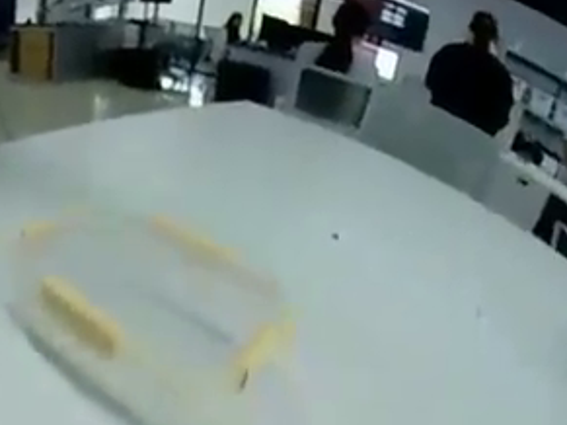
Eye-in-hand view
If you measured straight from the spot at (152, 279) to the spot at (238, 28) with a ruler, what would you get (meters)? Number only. 5.418
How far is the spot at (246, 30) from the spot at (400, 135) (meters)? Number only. 4.398
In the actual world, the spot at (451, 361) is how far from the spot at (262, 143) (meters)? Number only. 0.573
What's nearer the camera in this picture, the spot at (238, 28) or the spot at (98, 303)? spot at (98, 303)
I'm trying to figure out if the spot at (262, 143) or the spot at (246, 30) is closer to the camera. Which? spot at (262, 143)
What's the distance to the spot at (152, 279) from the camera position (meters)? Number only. 0.343
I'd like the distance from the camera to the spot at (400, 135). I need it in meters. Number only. 1.411
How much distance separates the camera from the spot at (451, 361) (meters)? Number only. 0.368
